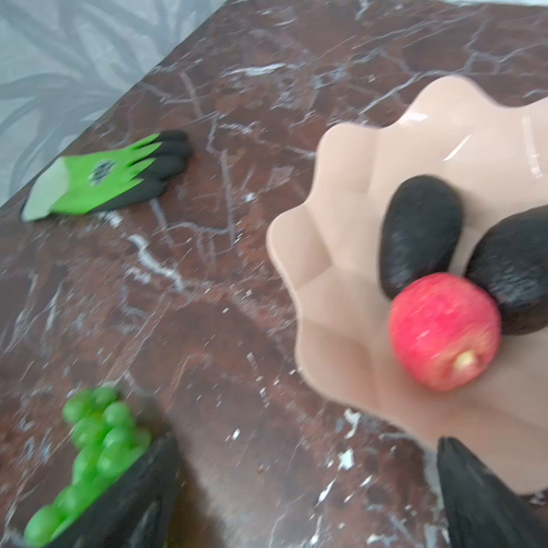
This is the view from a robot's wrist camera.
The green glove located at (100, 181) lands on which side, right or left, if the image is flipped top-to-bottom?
left
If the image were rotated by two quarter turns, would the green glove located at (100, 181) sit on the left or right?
right
